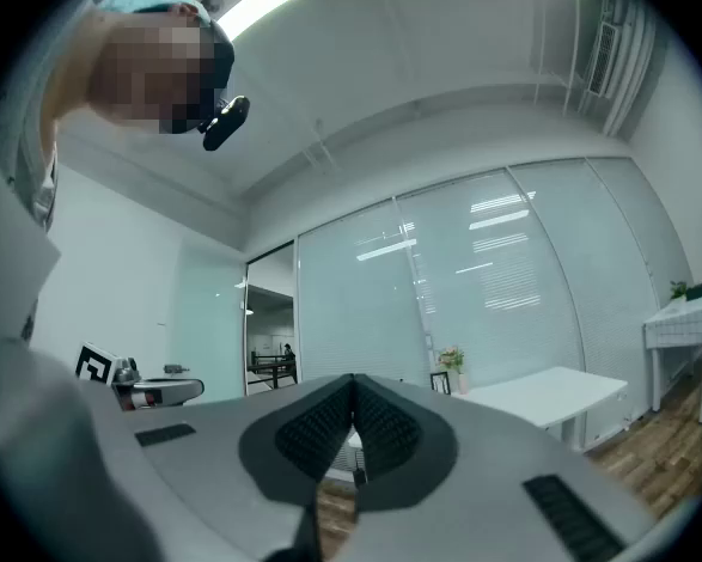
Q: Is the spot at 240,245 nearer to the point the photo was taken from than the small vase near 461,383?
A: No.
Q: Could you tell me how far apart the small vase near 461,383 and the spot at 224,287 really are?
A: 7.8 feet.
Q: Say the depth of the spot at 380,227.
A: 4.8 feet.
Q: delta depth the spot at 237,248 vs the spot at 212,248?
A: 1.5 feet.
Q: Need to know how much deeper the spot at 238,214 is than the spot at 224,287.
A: 1.7 feet.
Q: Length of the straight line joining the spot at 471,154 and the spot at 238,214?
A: 9.8 feet.
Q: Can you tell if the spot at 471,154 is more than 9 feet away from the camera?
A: No.
